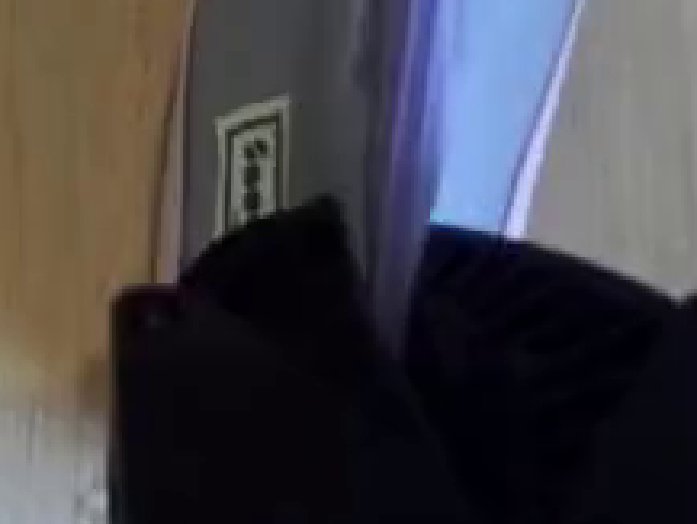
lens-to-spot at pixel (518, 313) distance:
14.7 centimeters
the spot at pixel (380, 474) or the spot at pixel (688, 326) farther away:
The spot at pixel (688, 326)
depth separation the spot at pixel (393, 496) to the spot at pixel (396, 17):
4.9 centimeters
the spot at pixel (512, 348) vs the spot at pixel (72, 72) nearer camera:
The spot at pixel (512, 348)
